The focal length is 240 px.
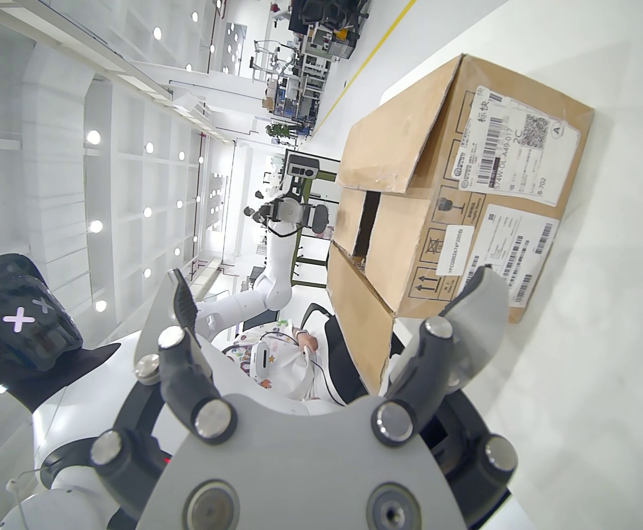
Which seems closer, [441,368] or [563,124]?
[441,368]

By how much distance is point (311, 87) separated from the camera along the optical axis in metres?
5.255

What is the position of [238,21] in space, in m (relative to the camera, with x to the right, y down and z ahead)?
(-1.844, -5.771, 5.591)

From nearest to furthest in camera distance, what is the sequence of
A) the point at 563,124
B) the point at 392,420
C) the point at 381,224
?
1. the point at 392,420
2. the point at 563,124
3. the point at 381,224

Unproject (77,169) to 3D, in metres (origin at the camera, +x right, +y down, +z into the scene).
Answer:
(-4.031, -1.432, 3.859)

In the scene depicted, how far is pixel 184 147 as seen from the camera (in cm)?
641.4

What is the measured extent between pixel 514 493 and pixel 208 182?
8086 millimetres

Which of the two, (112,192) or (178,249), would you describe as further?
(178,249)

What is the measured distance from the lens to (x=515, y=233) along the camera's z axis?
215 millimetres

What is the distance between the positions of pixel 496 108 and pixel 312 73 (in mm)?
6050

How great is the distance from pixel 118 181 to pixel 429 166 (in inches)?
240.38

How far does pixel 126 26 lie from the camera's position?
12.391ft

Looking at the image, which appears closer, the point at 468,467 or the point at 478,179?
the point at 468,467

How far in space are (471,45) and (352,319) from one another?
0.512 meters

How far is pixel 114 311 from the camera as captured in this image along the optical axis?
4872mm

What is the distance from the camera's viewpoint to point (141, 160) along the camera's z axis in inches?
199.02

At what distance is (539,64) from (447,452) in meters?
0.420

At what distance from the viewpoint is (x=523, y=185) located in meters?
0.200

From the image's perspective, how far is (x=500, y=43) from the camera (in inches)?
12.65

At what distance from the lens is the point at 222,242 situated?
737.6cm

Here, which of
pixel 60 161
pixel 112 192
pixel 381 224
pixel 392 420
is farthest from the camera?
pixel 112 192

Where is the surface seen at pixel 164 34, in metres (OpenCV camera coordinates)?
(-3.051, -4.507, 4.558)

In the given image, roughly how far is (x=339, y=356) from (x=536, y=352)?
0.823 m
